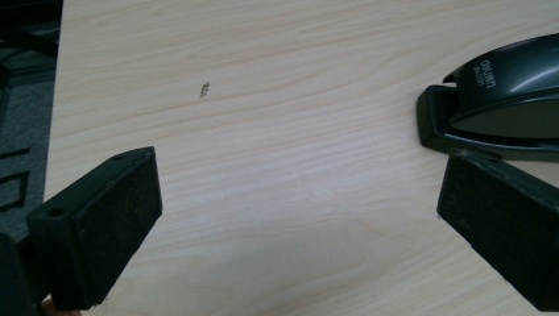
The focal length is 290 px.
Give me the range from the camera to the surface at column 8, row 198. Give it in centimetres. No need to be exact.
~94 centimetres
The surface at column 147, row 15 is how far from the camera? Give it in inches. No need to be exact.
~10 inches
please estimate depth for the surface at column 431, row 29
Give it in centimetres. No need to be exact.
~26 centimetres
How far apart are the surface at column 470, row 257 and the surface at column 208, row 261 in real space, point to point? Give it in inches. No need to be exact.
~6 inches
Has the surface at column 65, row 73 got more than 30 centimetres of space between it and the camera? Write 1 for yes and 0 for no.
0
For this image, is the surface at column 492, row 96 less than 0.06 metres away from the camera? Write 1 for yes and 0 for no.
0
